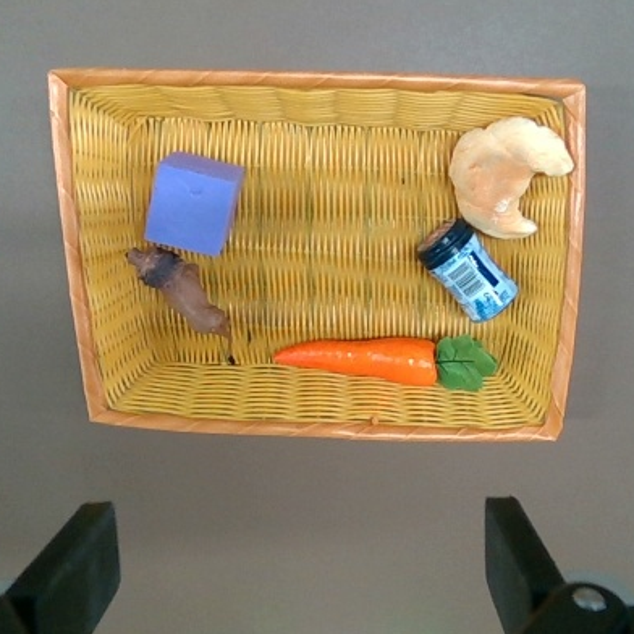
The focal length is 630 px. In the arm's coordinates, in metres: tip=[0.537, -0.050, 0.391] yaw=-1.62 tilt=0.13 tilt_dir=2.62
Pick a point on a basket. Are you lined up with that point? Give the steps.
Basket: pixel (343, 152)
Where the gripper would land: (354, 247)
Gap right in the image ~ -0.008 m
Gap up in the image ~ 0.080 m
Image right, in the arm's axes = (cos(yaw), sin(yaw)) = (cos(-1.62), sin(-1.62)) = (-0.049, -0.999)
Image up, in the arm's axes = (-sin(yaw), cos(yaw)) = (0.999, -0.049)
Move = gap right * image right + gap up * image up = -0.008 * (-0.049, -0.999) + 0.080 * (0.999, -0.049) = (0.080, 0.004) m
Target = tip + move = (0.537, -0.050) + (0.080, 0.004) = (0.617, -0.046) m
Distance to move = sqrt(0.080**2 + 0.004**2) = 0.080 m
Lined up (within 0.02 m)? 0.080 >= 0.02, so no
